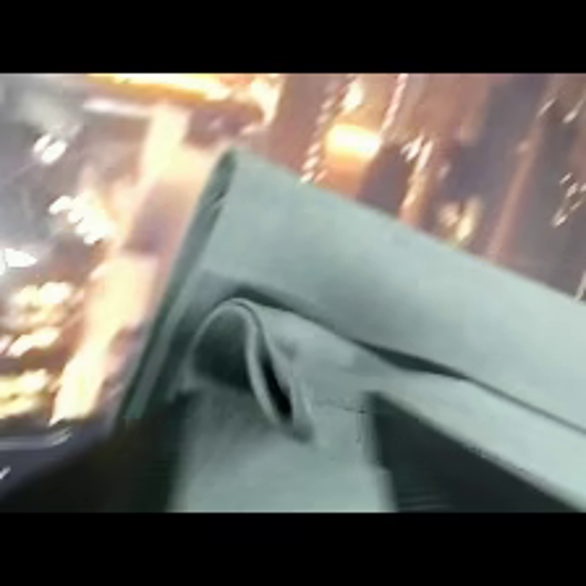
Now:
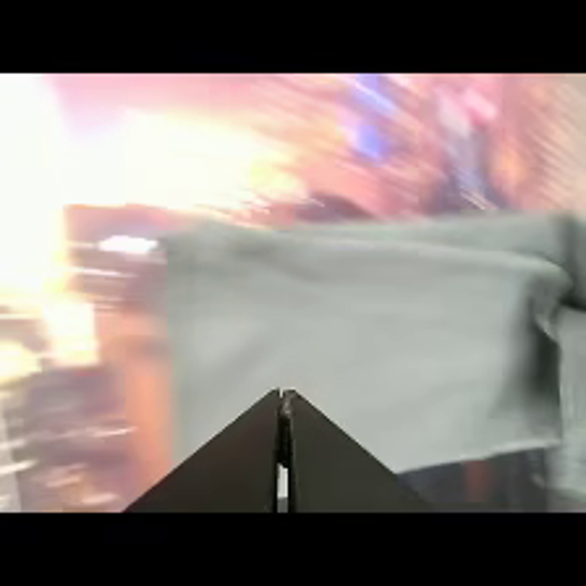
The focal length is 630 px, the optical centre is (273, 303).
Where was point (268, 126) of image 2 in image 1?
out of view
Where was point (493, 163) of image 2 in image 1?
out of view
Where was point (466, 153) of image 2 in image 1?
out of view
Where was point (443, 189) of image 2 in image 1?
out of view
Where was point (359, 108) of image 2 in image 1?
out of view
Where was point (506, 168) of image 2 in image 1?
out of view
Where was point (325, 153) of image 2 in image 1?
out of view
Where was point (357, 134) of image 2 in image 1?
out of view
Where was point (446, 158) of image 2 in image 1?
out of view
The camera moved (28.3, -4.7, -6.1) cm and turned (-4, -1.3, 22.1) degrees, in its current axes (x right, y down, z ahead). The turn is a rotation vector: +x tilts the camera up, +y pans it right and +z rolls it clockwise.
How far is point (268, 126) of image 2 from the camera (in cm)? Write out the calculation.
In image 1: out of view, so can't triangulate
Depth by eye ~ 34.4 cm
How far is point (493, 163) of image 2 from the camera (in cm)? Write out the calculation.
In image 1: out of view, so can't triangulate
Depth by eye ~ 42.3 cm
